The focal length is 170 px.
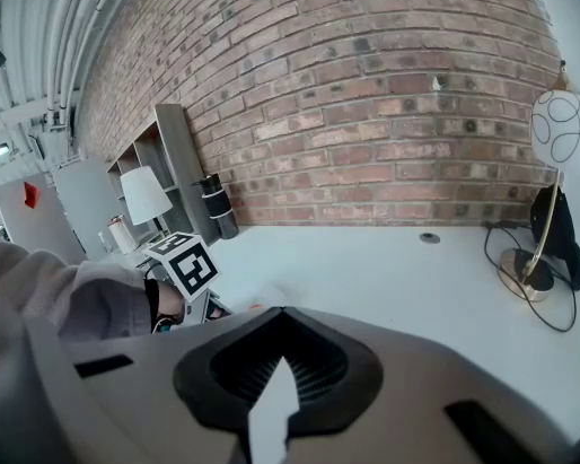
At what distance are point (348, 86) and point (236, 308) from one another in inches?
23.78

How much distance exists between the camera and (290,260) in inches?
18.24

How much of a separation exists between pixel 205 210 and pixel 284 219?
1.137ft

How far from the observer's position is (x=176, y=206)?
0.789m

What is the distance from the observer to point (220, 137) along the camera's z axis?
1.830 ft

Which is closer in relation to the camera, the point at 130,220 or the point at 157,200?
the point at 157,200

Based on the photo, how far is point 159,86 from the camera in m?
0.513

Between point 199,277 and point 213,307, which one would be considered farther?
point 213,307

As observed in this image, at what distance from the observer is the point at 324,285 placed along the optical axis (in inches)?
14.24

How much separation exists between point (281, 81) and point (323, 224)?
0.471 m

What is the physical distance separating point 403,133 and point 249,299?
0.555m

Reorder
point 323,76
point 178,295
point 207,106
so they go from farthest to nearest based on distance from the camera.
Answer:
point 207,106 → point 323,76 → point 178,295

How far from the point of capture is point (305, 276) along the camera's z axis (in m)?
0.399

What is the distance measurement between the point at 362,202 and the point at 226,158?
51.6 centimetres

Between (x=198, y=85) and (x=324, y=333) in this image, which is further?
(x=198, y=85)

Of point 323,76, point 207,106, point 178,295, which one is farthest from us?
point 207,106

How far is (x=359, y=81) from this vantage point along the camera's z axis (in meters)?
0.332

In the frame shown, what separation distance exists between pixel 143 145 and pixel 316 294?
937 mm

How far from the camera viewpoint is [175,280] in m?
0.176

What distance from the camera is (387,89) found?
12.55 inches

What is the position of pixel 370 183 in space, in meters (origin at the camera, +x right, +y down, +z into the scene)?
(0.235, -0.139, 0.461)

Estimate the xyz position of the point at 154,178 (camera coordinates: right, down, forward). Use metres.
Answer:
(-0.468, -0.180, 0.475)

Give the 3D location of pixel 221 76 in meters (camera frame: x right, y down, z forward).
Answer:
(-0.229, -0.532, 0.429)
